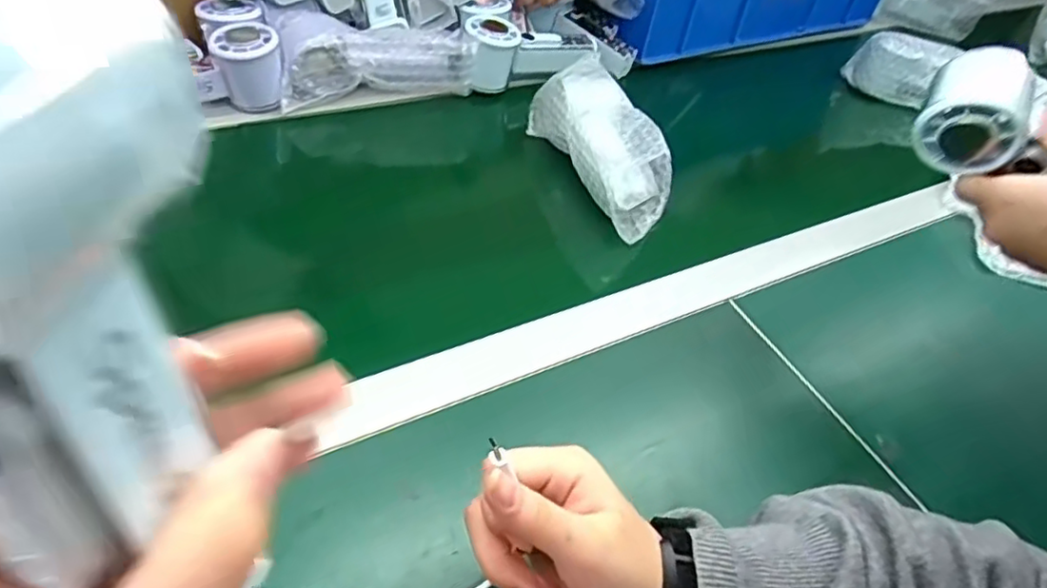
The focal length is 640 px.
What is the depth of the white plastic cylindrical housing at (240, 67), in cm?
56.6
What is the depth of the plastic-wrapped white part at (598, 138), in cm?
57.7
